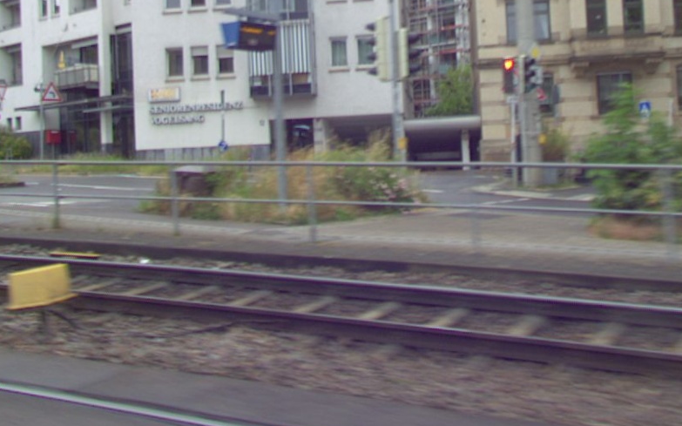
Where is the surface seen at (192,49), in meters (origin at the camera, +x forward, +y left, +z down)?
(41.09, 7.14, -7.63)

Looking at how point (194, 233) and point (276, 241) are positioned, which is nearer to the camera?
point (276, 241)

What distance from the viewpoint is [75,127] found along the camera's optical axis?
5147cm

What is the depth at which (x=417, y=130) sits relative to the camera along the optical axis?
41638 mm

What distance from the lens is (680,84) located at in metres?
38.8

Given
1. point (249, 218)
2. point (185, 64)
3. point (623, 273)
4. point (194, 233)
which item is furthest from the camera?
point (185, 64)

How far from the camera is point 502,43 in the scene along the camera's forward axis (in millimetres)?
39146

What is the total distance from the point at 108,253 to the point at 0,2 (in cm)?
4746

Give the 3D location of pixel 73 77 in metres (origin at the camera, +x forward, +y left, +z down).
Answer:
(46.59, 14.45, -7.13)

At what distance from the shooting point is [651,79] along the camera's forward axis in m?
38.4

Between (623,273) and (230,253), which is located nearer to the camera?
(623,273)

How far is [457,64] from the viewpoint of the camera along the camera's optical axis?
75383mm

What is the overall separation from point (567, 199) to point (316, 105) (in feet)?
75.4

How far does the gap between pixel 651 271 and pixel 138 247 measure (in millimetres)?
5827

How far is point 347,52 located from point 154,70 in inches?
369

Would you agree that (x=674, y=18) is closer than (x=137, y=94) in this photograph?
Yes

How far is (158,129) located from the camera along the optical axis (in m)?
41.5

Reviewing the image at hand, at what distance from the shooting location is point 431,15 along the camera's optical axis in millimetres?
76276

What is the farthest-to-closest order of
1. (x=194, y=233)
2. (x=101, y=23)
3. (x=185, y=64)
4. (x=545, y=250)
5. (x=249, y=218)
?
1. (x=101, y=23)
2. (x=185, y=64)
3. (x=249, y=218)
4. (x=194, y=233)
5. (x=545, y=250)

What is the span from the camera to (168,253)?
10255 millimetres

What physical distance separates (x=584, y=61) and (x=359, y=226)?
1091 inches

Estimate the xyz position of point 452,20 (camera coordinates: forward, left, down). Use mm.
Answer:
(77336, -10131, -16897)

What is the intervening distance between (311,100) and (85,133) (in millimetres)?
15732
